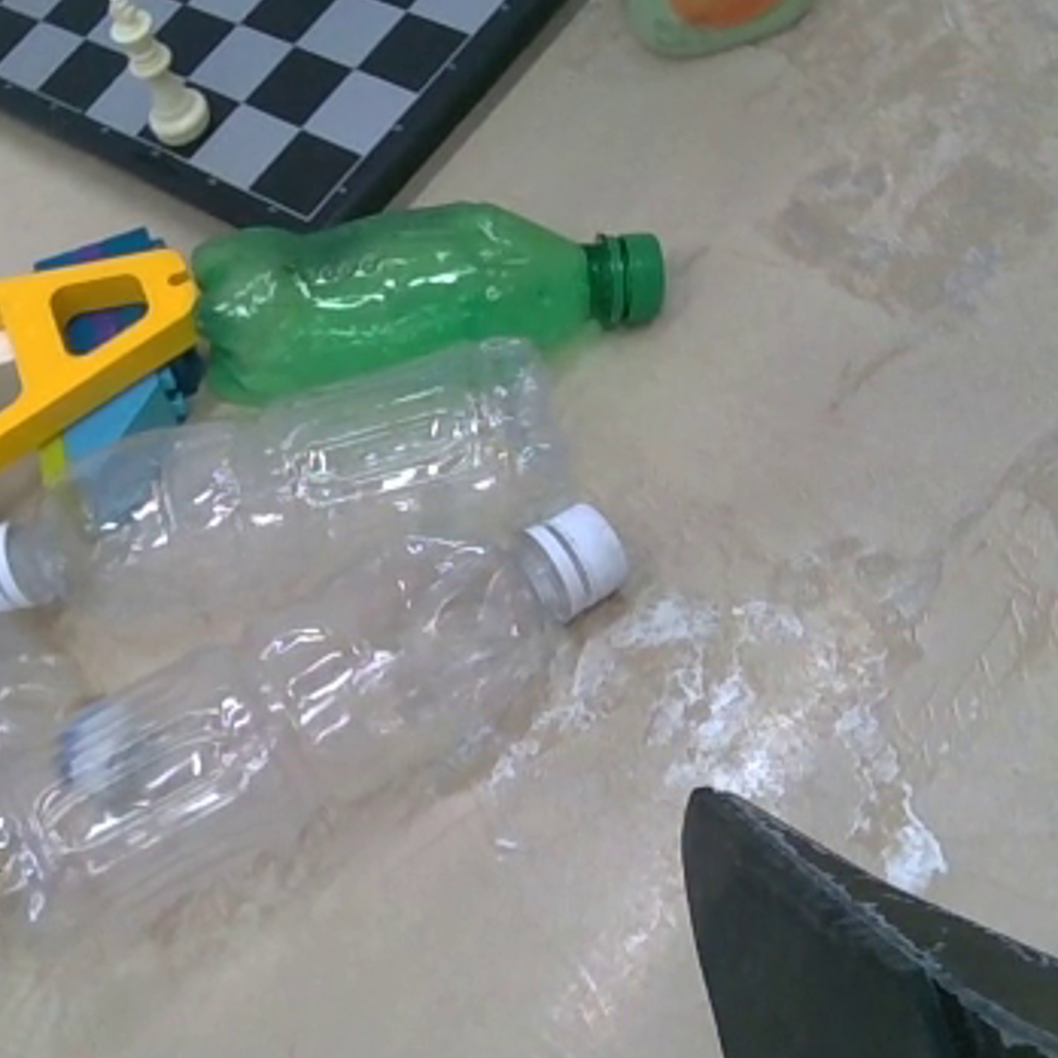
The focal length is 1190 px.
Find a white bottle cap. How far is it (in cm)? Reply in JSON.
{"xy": [579, 542], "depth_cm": 36.1}
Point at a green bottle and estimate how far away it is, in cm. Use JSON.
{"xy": [335, 305], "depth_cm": 39.5}
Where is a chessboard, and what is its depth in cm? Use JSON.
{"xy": [342, 16], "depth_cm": 50.3}
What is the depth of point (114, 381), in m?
0.425
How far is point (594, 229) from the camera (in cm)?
44.7
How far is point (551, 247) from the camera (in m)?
0.402
